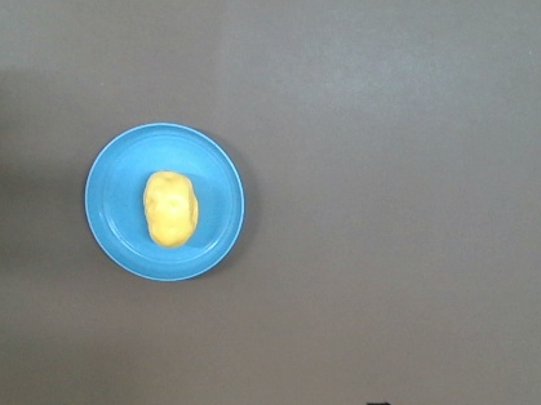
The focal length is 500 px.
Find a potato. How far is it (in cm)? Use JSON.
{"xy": [172, 209], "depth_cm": 58.6}
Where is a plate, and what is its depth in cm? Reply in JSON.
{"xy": [114, 236], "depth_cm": 64.4}
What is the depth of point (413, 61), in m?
0.59
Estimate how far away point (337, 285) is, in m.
0.65
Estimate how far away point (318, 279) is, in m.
0.65
